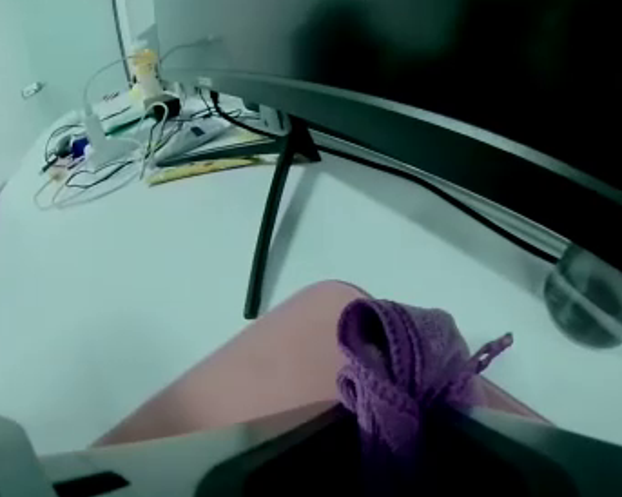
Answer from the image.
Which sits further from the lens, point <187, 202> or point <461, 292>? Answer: point <187, 202>
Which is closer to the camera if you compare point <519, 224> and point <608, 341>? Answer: point <608, 341>
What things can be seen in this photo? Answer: A monitor on a stand, a purple cloth, a pinkish flat item, tangled cables and a clear round object are in view.
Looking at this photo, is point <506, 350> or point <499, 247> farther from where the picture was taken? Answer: point <499, 247>
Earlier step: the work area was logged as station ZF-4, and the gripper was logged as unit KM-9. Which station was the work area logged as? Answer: Station ZF-4
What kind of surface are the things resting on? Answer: A white desk
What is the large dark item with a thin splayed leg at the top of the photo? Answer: A monitor
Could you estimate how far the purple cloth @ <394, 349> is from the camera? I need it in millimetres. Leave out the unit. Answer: 84
